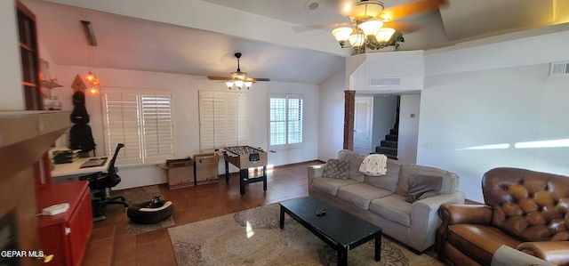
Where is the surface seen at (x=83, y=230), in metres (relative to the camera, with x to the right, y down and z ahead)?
(-2.24, 1.09, 2.59)

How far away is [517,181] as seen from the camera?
8.73 ft

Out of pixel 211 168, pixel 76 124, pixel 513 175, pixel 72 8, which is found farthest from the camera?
pixel 211 168

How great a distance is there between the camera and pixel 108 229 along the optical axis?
315 cm

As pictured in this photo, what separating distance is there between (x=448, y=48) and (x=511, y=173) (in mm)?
2716

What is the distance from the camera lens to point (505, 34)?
3.85m

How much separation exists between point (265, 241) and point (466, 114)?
433 centimetres

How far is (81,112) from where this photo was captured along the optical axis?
4.49 metres

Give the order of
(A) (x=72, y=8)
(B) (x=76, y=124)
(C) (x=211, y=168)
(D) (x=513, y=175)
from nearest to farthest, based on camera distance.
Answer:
(D) (x=513, y=175) → (A) (x=72, y=8) → (B) (x=76, y=124) → (C) (x=211, y=168)

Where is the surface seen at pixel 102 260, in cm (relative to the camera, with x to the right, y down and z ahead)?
(-194, 135, 248)

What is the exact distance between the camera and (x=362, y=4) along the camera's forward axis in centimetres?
231

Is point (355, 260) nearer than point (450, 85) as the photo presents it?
Yes

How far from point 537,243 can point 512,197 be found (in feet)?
2.54

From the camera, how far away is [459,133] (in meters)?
4.54

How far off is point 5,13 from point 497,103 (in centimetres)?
611

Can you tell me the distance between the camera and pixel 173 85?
5.49 m

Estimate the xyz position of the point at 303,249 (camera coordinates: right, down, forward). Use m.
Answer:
(0.25, 1.50, 3.01)

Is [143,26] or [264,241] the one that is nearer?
[264,241]

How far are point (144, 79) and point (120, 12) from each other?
2537mm

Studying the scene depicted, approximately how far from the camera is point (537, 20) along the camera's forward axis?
3.71 m

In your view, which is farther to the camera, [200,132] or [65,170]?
[200,132]

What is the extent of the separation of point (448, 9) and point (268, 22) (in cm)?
316

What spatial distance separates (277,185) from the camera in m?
5.59
